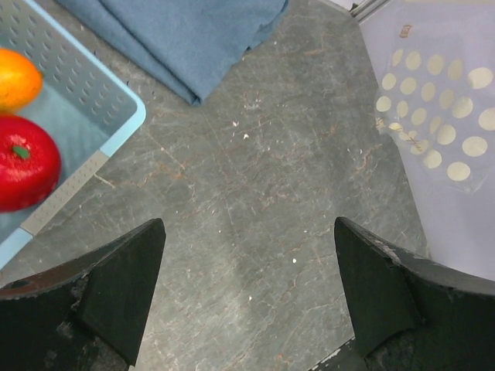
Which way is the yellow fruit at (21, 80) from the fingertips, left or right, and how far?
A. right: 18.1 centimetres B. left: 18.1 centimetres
B. left: 18.1 centimetres

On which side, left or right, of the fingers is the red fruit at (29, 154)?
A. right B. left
B. left

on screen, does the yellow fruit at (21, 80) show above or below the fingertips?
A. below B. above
B. above

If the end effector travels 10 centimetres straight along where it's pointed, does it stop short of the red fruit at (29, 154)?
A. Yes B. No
B. No

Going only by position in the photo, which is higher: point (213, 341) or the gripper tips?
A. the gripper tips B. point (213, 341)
A. the gripper tips

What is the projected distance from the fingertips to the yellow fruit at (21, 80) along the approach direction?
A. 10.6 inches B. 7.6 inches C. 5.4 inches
C. 5.4 inches

